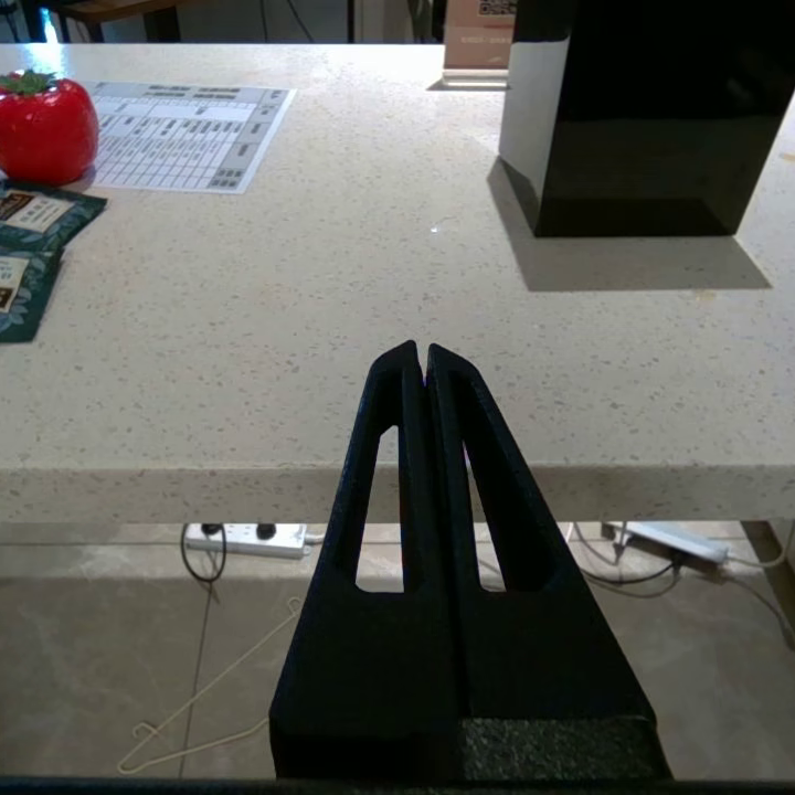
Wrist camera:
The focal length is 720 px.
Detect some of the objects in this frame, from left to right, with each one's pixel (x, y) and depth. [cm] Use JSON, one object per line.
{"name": "white power strip", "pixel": [288, 541], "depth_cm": 130.5}
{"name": "white power strip", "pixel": [669, 534], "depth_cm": 131.6}

